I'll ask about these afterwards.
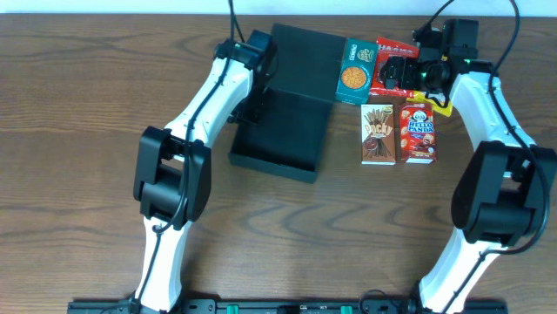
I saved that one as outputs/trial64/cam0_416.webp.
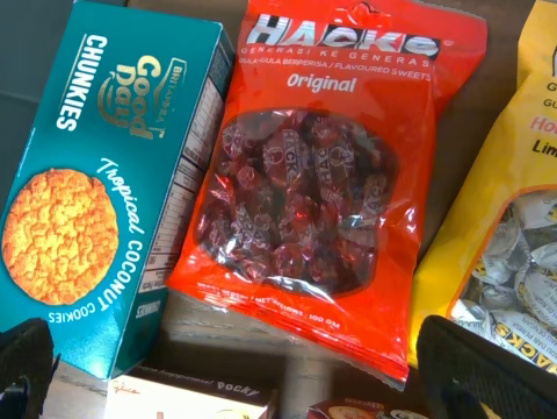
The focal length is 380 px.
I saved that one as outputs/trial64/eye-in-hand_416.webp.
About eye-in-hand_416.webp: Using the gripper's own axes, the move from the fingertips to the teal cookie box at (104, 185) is 6 centimeters left, 1 centimeter up and 8 centimeters forward.
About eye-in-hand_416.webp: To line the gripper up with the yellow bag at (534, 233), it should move 11 centimeters right and 1 centimeter up.
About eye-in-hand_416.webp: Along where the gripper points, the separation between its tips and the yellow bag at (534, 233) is 5 centimeters.
